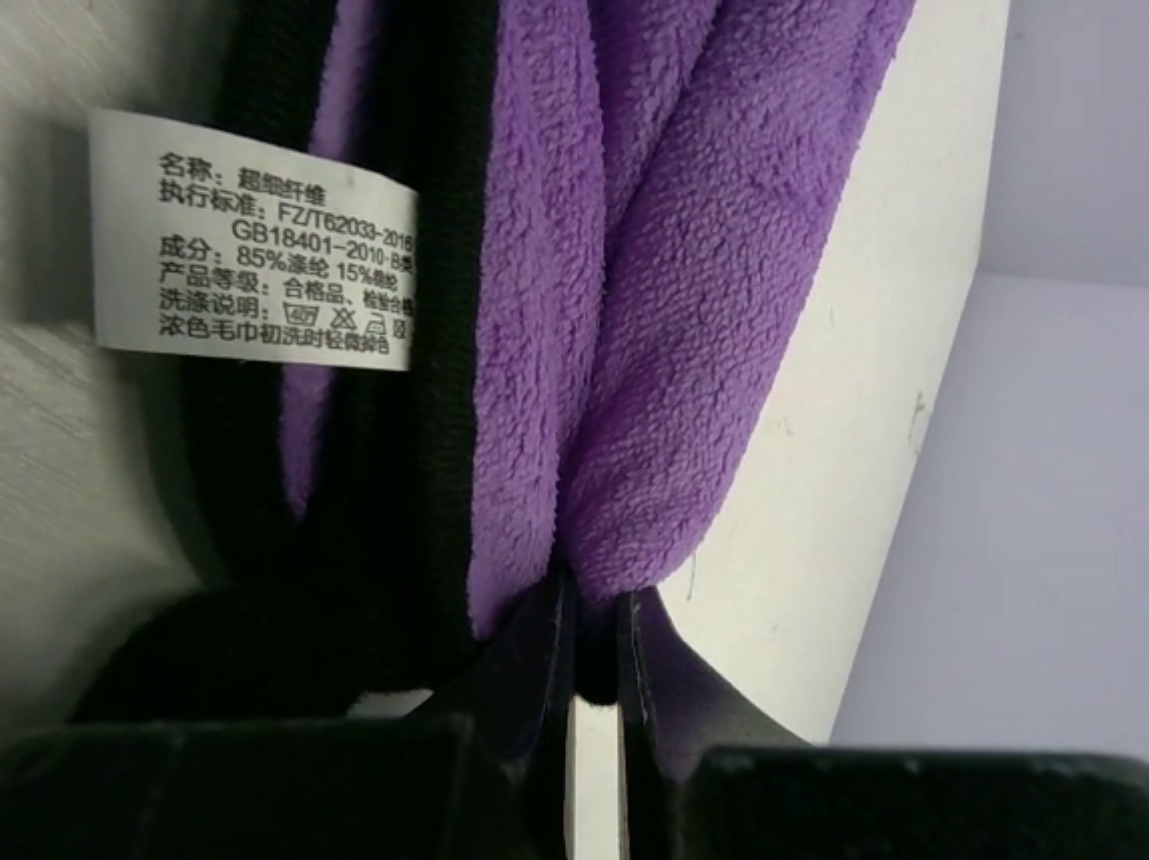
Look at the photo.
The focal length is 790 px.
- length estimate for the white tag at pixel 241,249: 3 cm
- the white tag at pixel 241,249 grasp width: 2 cm
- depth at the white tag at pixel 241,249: 7 cm
